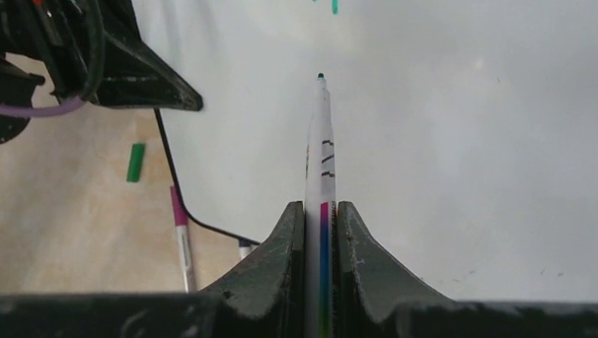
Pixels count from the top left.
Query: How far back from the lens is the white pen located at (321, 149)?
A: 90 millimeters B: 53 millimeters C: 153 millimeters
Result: C
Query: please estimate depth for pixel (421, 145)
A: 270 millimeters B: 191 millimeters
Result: A
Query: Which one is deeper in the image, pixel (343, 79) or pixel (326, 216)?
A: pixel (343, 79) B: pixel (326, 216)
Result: A
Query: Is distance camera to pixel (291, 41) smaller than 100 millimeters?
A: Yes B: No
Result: B
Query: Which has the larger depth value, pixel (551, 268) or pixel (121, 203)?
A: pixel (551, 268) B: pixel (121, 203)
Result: B
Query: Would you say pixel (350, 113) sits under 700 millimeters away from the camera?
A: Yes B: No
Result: A
